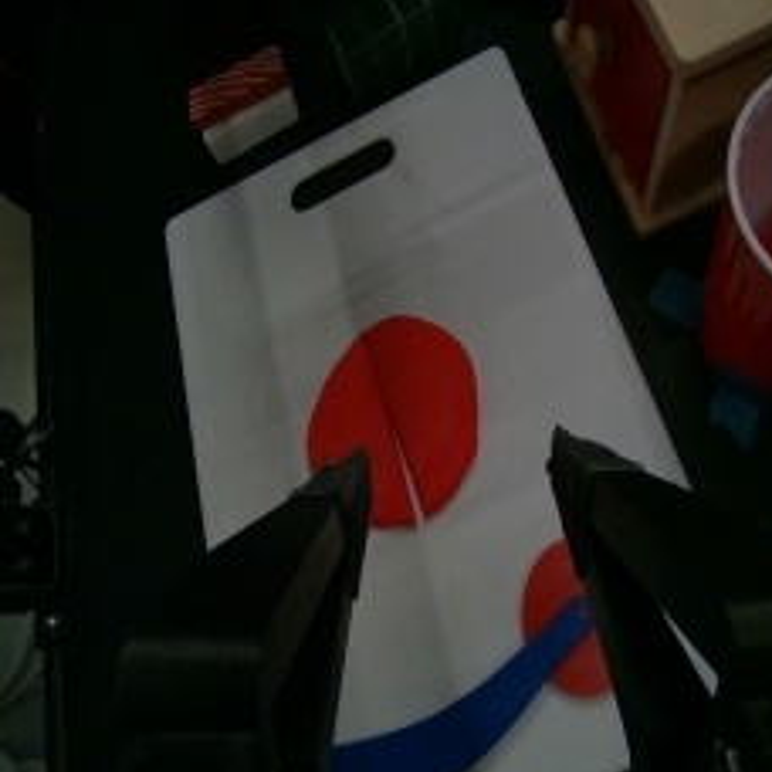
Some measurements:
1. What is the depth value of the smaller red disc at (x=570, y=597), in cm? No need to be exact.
30 cm
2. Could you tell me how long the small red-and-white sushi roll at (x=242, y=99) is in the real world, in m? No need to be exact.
0.08 m
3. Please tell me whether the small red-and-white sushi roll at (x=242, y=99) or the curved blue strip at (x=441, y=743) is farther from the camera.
The small red-and-white sushi roll
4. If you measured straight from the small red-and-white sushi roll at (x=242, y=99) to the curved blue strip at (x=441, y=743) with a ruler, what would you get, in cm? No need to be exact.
38 cm
